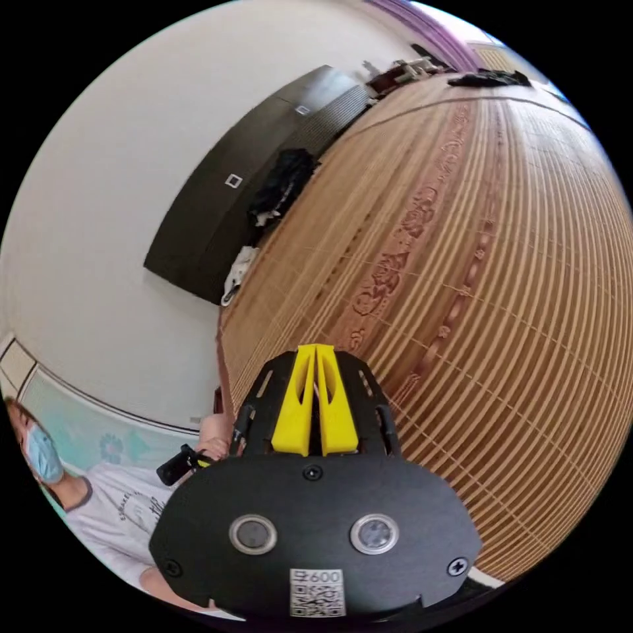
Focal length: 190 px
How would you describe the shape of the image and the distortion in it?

It is a circular fisheye image with black corners and strongly curved lines.

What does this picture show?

A fisheye view shows a black gripper with yellow fingers above a striped brown mat, with a dark headboard-like panel against a pale wall and a person in a face mask at the lower left.

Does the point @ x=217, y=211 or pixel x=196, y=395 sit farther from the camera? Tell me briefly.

Pixel x=196, y=395, I'd say.

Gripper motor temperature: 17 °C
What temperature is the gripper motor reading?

17 °C

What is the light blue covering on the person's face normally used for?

It is a face mask, used to cover the nose and mouth and limit the spread of germs or dust.

